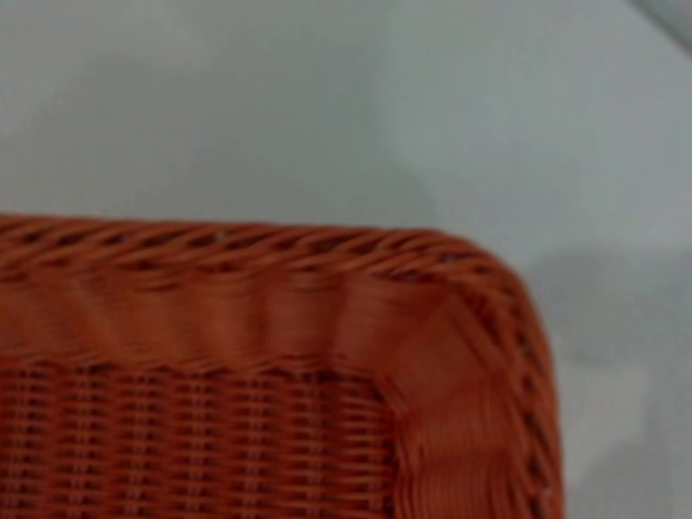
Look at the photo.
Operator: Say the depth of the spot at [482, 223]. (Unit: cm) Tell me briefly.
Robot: 30.1 centimetres, roughly.
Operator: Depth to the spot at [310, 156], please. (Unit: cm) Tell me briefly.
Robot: The depth is 29.8 centimetres.
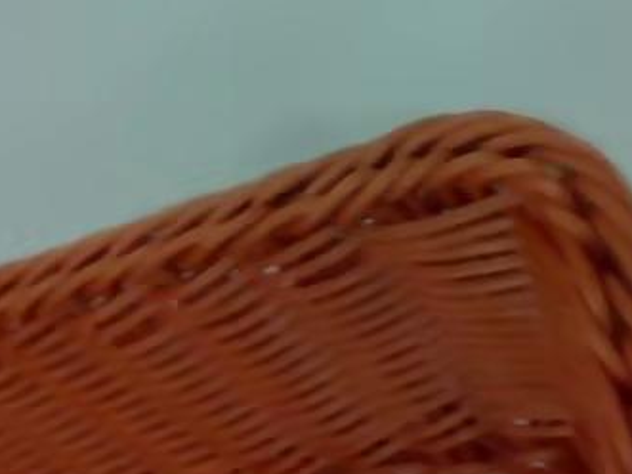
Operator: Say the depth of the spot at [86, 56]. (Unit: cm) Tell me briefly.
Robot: 40.5 centimetres, roughly.
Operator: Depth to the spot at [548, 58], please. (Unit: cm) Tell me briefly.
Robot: The depth is 35.3 centimetres.
